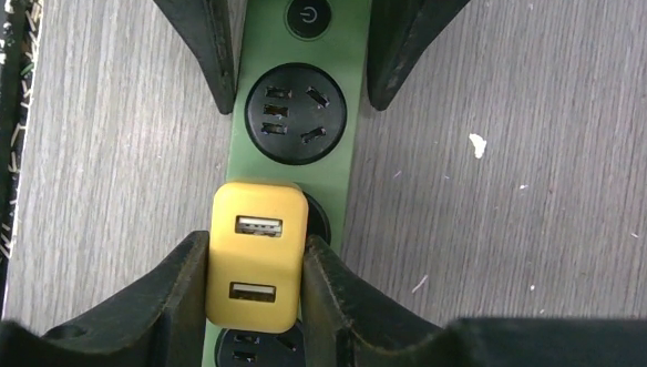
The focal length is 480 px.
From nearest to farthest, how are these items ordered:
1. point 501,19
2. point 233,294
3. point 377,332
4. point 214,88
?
point 377,332 < point 233,294 < point 214,88 < point 501,19

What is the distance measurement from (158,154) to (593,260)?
0.195 m

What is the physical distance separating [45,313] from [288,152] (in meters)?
0.125

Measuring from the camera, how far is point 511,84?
0.712 feet

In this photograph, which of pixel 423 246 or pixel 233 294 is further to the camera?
pixel 423 246

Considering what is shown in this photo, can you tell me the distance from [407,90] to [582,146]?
0.082 metres

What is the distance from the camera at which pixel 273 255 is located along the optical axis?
0.128 m

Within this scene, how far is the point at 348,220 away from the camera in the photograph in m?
0.208

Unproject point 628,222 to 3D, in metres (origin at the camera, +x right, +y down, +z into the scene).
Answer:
(0.134, 0.017, 0.229)

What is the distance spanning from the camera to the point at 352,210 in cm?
20.8

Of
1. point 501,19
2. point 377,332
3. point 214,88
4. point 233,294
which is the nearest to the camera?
point 377,332

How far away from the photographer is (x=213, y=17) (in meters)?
0.129

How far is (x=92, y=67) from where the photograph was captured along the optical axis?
18.8cm

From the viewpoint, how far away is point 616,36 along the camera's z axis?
0.734 feet

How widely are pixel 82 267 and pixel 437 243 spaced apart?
0.152m

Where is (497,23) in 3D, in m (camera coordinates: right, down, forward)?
(0.073, -0.068, 0.215)

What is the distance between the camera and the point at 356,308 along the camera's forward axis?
0.086 meters

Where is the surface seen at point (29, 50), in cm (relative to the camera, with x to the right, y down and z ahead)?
(-12.2, -5.5, 18.4)

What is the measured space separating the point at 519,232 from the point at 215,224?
0.484 ft

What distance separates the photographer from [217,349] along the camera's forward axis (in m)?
0.170

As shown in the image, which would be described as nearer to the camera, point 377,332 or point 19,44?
point 377,332

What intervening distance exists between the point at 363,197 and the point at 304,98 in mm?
57

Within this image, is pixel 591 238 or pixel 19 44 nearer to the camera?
pixel 19 44
